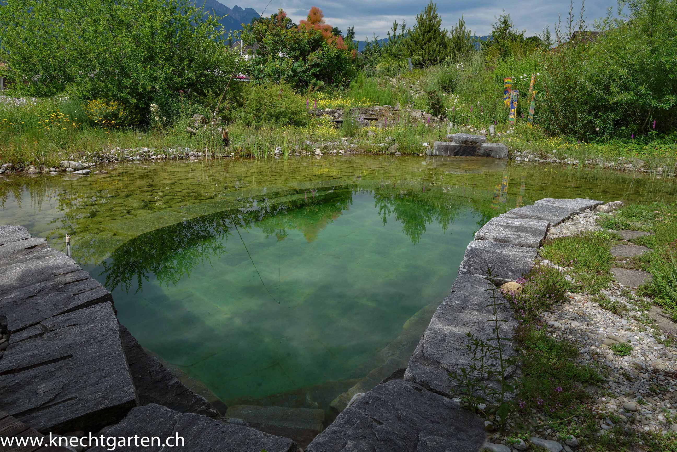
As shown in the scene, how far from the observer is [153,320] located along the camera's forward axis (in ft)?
8.63

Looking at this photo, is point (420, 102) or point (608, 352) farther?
point (420, 102)

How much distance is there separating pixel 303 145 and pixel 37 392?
29.8ft

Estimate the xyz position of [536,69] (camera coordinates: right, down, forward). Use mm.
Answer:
(6218, -4896, 12555)

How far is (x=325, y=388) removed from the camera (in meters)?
2.09

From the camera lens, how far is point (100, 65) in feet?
31.7

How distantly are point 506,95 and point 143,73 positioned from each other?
10.1 metres

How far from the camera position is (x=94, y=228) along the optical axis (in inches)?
163

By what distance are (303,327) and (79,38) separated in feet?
34.7

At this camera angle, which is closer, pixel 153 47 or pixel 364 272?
pixel 364 272

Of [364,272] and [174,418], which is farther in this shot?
[364,272]

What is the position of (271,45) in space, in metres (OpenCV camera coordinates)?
(-2.48, -6.67, 14.82)

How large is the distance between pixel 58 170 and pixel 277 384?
7.12 metres

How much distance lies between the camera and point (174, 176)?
6.81 metres

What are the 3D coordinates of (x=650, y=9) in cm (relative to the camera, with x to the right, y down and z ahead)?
(687, -477, 880)

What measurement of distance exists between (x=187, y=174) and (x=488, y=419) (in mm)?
6552

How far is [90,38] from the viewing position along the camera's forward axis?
9492 mm

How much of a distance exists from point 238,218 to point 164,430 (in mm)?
3455

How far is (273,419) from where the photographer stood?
183cm

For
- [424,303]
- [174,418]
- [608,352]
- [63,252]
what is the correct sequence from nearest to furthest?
1. [174,418]
2. [608,352]
3. [424,303]
4. [63,252]

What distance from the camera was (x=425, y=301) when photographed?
294cm

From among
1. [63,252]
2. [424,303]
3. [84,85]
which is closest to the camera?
[424,303]

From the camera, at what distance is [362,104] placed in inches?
574
